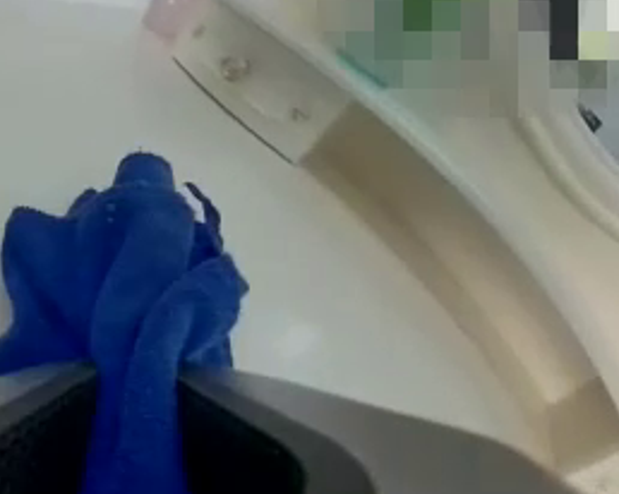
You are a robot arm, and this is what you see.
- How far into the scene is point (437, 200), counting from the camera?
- 38.6 cm.
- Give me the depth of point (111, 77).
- 23.1 cm.
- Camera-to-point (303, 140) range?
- 30.1 cm.
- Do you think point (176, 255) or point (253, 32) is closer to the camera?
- Point (176, 255).
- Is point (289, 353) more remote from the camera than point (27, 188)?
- Yes.
